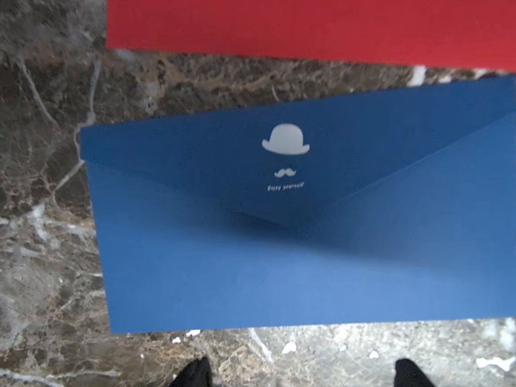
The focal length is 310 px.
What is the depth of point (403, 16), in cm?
14.3
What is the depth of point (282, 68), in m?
0.152
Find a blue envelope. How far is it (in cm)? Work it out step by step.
Location: (305, 256)
Edges: (298, 102), (309, 325)
Span in pixels = √((309 - 298)² + (325 - 102)²) = 223 px
Actual span ≈ 10.9 cm
Distance = focal length · actual span / span in pixels = 310 · 10.9 / 223 = 15.2 cm
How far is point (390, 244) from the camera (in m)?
0.155
